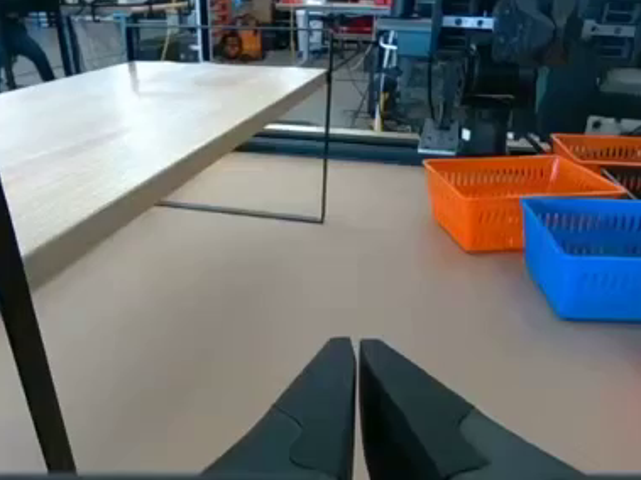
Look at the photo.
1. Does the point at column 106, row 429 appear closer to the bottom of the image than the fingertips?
yes
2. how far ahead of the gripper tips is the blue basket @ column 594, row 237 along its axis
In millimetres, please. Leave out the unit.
319
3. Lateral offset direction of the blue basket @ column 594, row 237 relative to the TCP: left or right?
right
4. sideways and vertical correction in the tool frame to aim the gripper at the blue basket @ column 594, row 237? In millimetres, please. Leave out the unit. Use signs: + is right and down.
217, 71
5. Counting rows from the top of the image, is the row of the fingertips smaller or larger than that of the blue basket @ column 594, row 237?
larger
